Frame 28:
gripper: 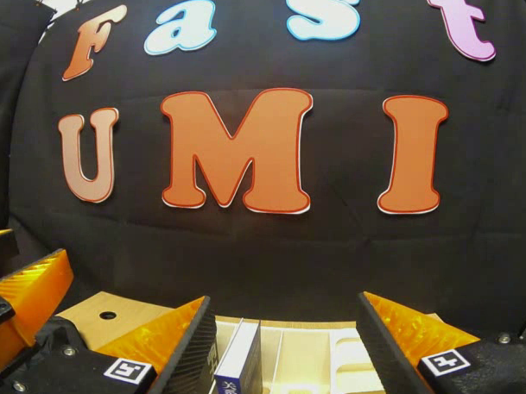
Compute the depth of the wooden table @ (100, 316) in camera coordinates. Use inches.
26.2 inches
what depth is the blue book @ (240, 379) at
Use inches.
9.4 inches
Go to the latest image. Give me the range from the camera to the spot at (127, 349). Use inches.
3.5 inches
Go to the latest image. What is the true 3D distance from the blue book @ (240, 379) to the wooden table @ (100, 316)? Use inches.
26.2 inches
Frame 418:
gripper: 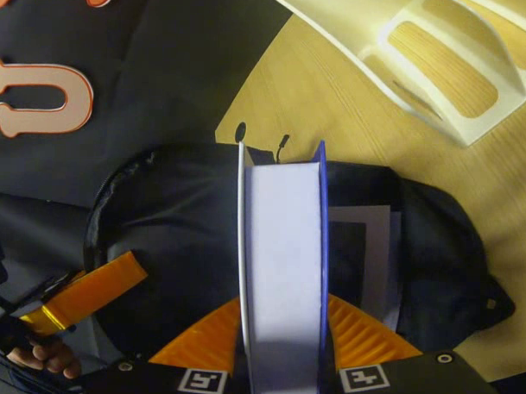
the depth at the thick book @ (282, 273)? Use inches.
4.3 inches
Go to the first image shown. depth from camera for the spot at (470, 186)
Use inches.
20.0 inches
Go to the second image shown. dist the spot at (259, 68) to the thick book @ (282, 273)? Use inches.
24.8 inches
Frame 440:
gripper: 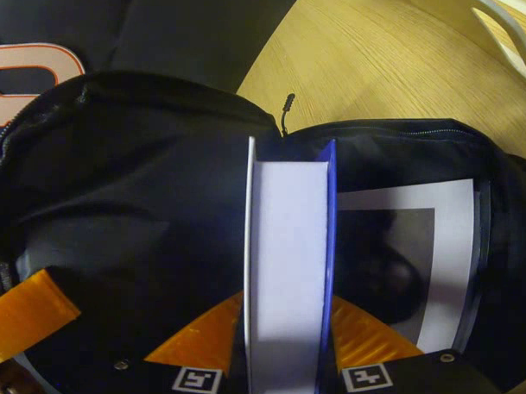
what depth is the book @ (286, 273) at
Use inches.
4.2 inches
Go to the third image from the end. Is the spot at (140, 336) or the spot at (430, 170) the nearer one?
the spot at (140, 336)
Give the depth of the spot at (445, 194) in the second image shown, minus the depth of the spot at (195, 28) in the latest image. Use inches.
-9.2 inches
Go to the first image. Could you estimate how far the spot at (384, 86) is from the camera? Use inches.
19.6 inches
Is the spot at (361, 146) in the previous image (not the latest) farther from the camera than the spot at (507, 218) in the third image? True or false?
true
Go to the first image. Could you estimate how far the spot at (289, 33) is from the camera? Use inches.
20.4 inches
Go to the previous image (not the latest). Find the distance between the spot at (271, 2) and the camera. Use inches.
17.5 inches
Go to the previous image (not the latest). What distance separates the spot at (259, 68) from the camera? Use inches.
23.8 inches
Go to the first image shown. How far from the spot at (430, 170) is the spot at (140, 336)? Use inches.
23.7 inches
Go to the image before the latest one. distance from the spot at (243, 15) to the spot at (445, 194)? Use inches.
21.2 inches
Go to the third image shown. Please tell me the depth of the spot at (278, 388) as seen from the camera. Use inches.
3.9 inches
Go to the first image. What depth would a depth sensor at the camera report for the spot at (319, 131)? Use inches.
21.6 inches
